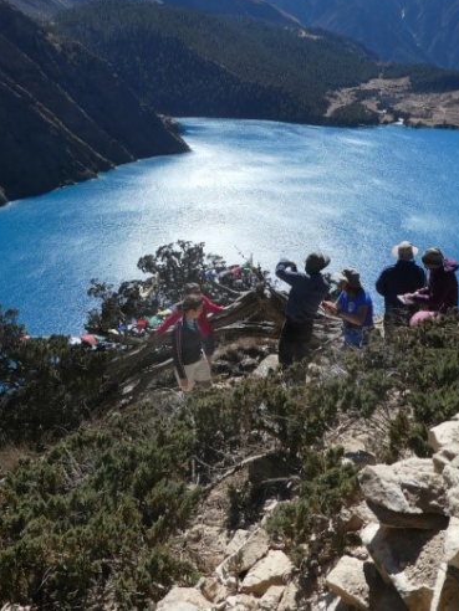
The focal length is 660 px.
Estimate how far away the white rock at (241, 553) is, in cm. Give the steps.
Edge pixels: (222, 574), (267, 534)
True size ≈ 36.7 cm
Size in pixels = √((267 − 222)² + (574 − 534)²) = 60 px
Depth = focal length × true size ÷ size in pixels = 660 × 36.7 ÷ 60 = 403.7 cm
